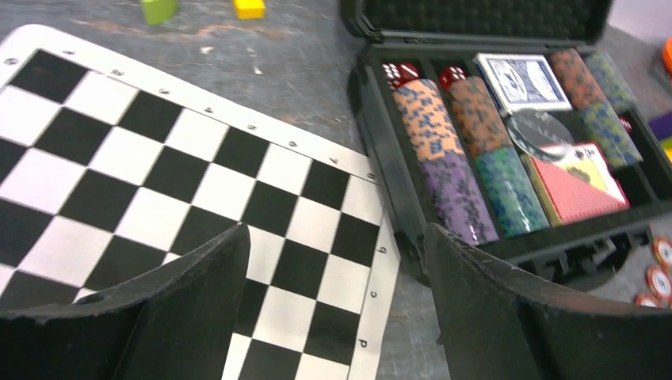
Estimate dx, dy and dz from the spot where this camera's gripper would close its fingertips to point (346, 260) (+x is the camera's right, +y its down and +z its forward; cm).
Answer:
(0.6, 3.6, 12.5)

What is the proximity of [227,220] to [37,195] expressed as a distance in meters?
0.121

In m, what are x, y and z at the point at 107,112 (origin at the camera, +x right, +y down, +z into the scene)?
(-0.176, -0.059, 0.255)

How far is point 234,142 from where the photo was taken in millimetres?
279

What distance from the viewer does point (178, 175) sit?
256 mm

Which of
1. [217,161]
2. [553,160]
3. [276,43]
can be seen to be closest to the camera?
[217,161]

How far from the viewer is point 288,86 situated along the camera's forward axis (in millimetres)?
315

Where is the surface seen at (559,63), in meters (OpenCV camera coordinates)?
(0.232, -0.136, 0.361)

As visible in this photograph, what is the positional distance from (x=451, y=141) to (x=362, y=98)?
3.44 inches

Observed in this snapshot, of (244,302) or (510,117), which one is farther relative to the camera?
(510,117)

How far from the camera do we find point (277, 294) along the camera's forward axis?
24.9 cm

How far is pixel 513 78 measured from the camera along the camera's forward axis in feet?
1.069

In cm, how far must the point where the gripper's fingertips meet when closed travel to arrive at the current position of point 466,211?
12.6

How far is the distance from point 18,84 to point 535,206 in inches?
15.26

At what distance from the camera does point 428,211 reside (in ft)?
0.811

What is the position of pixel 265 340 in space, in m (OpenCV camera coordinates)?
(-0.052, 0.103, 0.235)

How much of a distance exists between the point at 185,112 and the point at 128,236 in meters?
0.106

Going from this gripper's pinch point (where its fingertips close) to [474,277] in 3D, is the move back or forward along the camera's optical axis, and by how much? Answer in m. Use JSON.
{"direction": "back", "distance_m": 0.054}

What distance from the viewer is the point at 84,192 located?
23.2cm

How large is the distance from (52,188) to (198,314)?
0.674 ft

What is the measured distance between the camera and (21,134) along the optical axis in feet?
0.763

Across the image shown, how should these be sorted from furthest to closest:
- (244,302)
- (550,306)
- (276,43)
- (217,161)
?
(276,43), (217,161), (244,302), (550,306)

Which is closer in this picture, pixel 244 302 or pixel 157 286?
pixel 157 286

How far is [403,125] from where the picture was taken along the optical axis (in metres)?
0.271

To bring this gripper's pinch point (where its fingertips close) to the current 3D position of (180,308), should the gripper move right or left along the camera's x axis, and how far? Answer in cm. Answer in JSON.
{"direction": "left", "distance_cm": 3.8}

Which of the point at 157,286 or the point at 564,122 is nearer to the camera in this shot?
the point at 157,286

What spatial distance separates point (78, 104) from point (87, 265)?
4.78 inches
